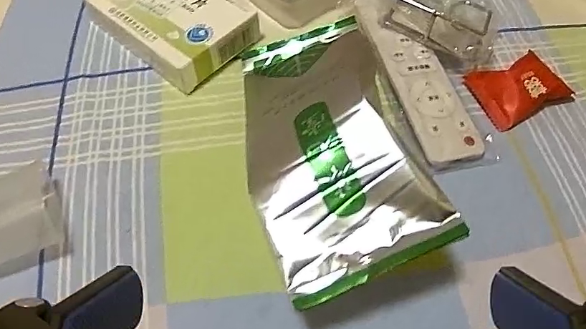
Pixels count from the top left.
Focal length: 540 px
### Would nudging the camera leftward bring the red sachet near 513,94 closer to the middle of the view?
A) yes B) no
B

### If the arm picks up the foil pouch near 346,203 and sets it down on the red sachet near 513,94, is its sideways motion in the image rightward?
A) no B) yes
B

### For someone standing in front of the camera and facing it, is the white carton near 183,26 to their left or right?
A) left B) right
B

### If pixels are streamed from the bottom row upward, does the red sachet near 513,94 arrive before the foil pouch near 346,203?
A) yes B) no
B

